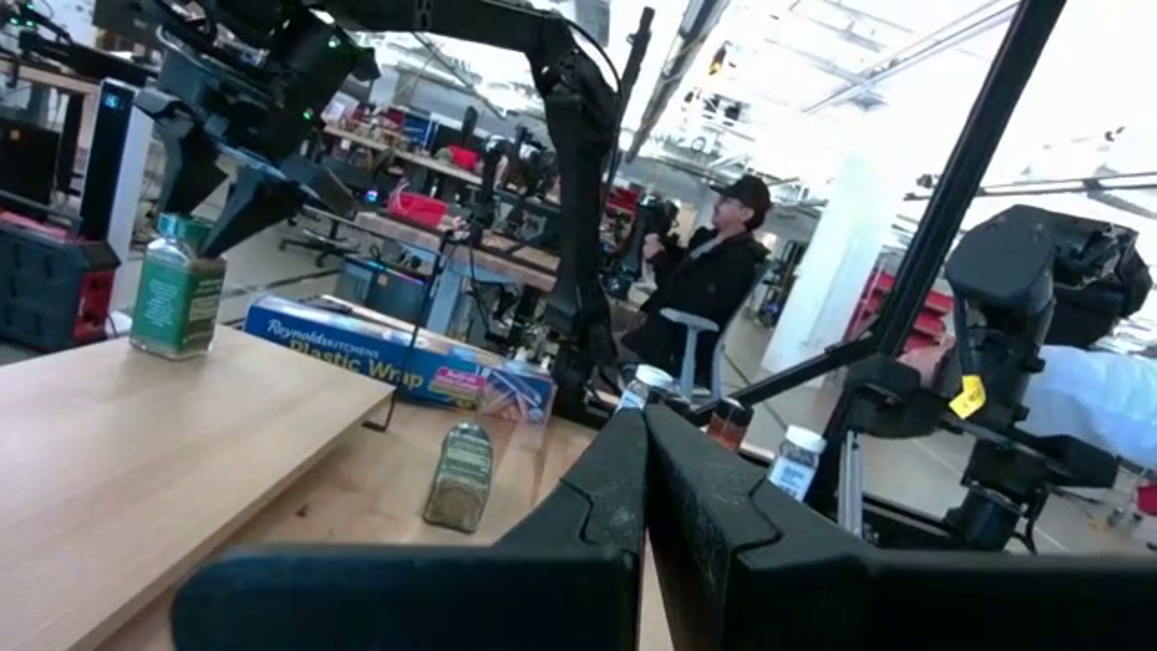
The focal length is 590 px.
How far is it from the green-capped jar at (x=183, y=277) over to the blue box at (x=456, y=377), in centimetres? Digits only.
29.8

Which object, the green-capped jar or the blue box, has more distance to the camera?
blue box

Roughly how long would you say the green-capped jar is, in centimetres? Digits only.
11.0

